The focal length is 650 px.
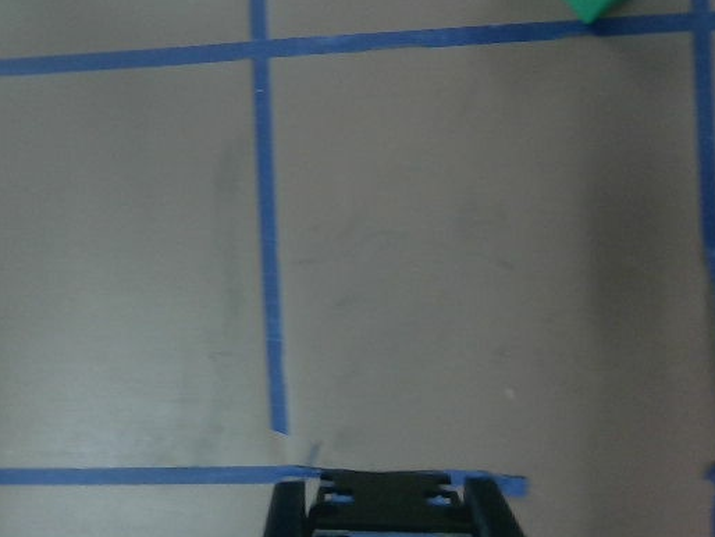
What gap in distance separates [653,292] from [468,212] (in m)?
0.11

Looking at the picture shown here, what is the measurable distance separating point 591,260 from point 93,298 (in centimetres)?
27.5

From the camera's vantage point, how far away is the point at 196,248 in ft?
1.18

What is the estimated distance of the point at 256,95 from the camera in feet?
1.17

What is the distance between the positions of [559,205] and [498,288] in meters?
0.06

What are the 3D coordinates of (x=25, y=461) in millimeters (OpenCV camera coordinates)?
(-193, 112, 366)

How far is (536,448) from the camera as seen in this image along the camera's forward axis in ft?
1.15

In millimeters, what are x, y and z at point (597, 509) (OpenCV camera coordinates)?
(129, 130, 349)

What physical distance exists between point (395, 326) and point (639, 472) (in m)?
0.15

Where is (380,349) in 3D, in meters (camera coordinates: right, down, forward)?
(0.012, 0.045, 0.354)

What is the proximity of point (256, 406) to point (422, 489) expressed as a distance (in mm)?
220

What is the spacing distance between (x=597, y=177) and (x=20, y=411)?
1.142 feet

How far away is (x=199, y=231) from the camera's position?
359 mm

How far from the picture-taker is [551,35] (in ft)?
1.14

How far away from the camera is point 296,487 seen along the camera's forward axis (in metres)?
0.15

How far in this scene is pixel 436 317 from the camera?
35.3cm

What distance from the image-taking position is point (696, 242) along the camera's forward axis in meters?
0.34

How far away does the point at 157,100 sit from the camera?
359 millimetres
